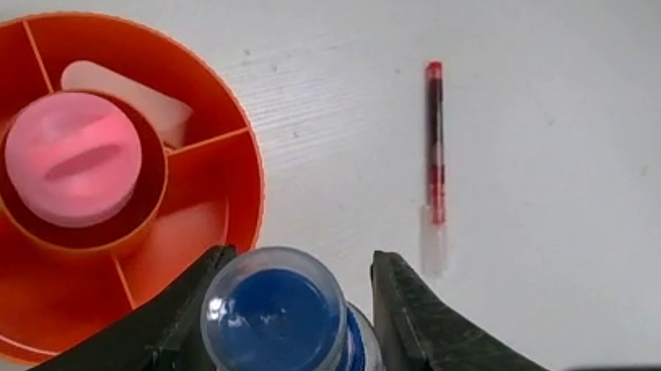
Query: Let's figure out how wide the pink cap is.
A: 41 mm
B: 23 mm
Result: A
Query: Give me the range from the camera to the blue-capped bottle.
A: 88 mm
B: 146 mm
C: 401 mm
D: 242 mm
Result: A
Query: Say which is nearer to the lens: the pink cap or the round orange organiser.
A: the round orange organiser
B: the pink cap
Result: B
